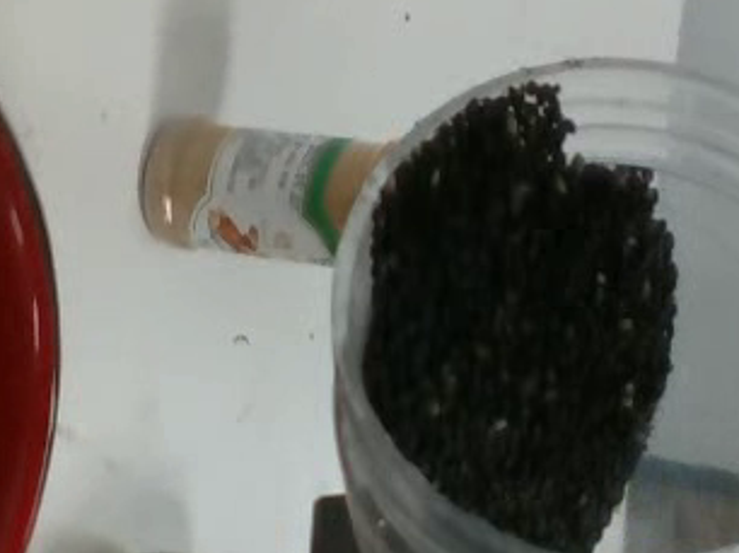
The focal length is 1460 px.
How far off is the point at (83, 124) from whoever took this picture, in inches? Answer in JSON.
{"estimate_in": 15.0}
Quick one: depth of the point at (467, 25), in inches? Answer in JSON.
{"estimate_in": 23.1}
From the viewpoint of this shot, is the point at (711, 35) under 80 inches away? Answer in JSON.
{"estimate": true}
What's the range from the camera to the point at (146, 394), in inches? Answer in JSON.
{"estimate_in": 16.5}
